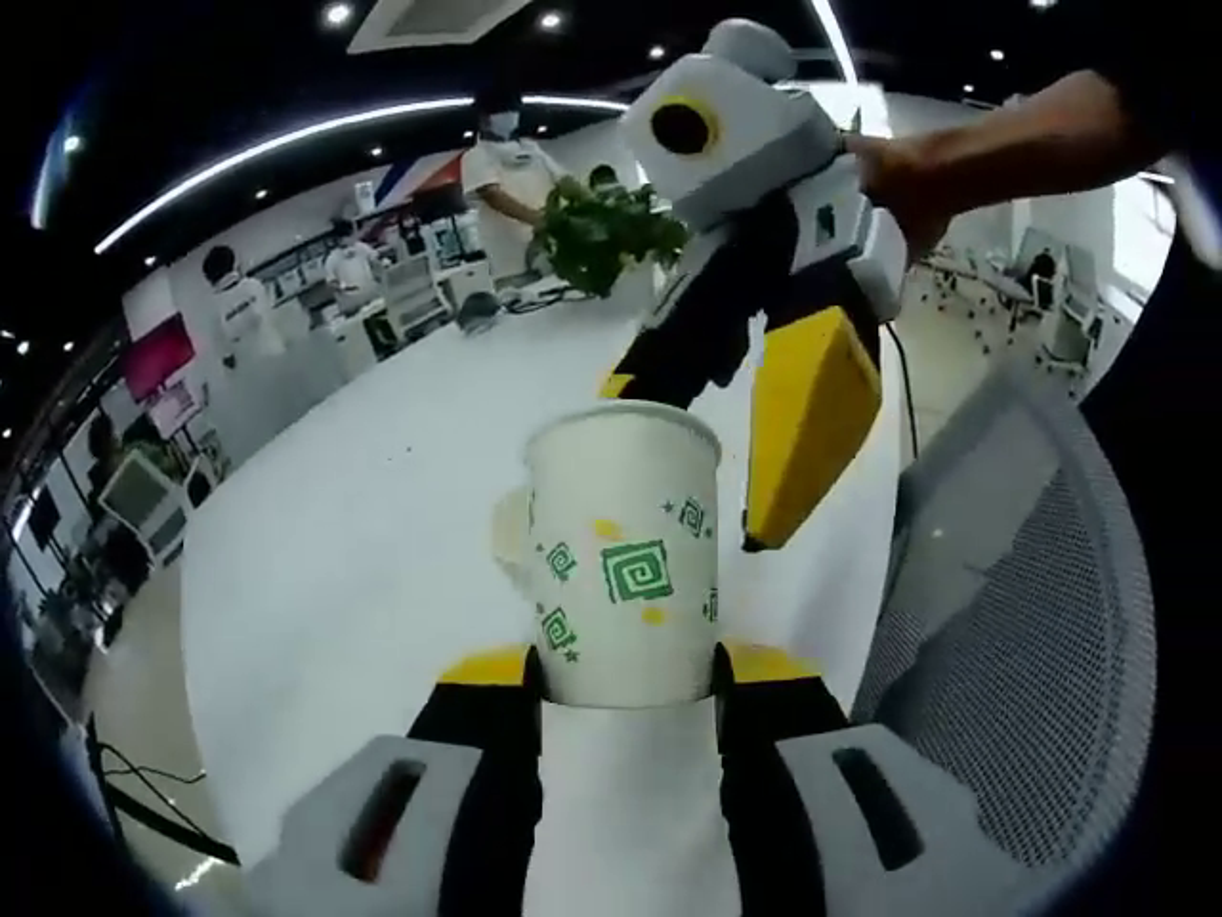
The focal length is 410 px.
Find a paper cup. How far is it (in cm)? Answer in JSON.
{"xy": [621, 505], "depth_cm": 10.5}
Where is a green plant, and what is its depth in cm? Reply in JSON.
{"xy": [600, 230], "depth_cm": 69.6}
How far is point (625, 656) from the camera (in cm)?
9.5
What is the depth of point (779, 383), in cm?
9.1
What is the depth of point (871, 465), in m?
0.356
